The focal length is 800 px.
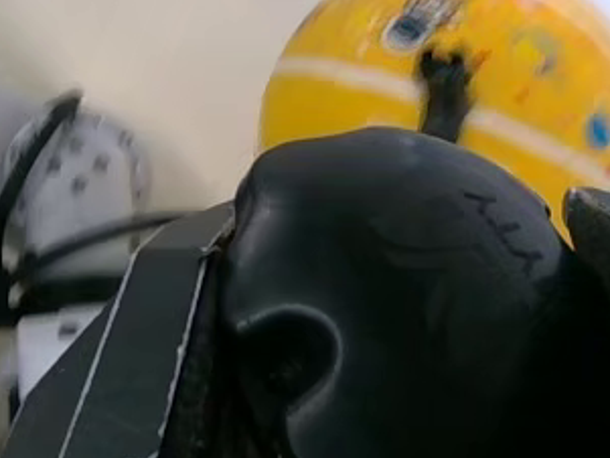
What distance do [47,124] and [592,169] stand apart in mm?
200

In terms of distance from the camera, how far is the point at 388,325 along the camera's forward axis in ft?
0.242

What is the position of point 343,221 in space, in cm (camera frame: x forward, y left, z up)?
(7.9, -0.4, 0.1)

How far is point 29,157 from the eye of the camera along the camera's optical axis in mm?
294

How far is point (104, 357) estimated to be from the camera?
0.220 feet

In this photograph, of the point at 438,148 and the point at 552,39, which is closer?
the point at 438,148

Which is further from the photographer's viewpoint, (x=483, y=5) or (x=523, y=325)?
(x=483, y=5)

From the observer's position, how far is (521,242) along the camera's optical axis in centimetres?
8.1

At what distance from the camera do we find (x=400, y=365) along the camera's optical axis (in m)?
0.073

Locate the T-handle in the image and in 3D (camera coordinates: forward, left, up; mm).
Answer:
[396, 321], at (74, -8, -8)

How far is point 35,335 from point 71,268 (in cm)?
3.3

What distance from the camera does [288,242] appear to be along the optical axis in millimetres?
78

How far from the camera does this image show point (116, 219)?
0.298m

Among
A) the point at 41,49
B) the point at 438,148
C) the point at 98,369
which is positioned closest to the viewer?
the point at 98,369

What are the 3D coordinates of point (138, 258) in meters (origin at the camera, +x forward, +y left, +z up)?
(0.079, 0.016, -0.003)

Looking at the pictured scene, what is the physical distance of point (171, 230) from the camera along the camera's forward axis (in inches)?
3.37

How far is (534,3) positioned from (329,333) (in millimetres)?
243

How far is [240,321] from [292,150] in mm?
23
